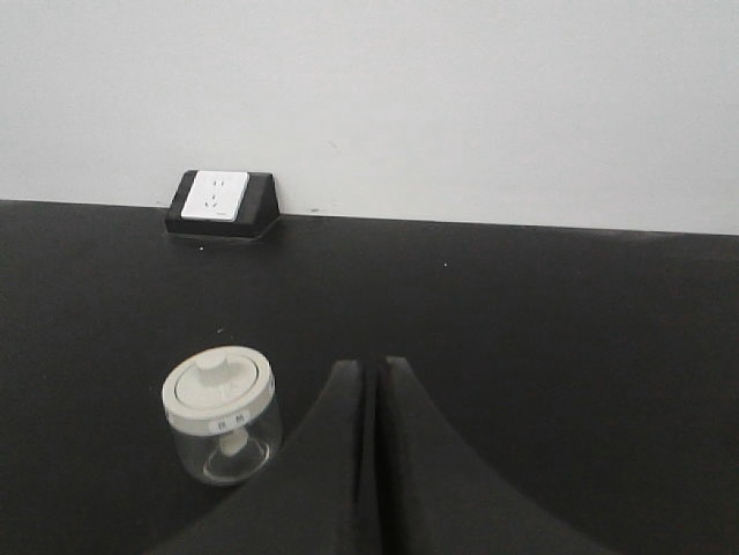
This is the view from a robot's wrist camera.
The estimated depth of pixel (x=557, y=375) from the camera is 0.533 m.
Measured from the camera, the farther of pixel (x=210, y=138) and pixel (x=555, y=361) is pixel (x=210, y=138).
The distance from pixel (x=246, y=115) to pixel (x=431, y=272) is 0.371 m.
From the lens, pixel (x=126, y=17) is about 0.815 m away.
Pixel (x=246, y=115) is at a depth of 0.844 m.
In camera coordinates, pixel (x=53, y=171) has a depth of 0.991 m.
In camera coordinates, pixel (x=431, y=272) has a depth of 0.715 m.
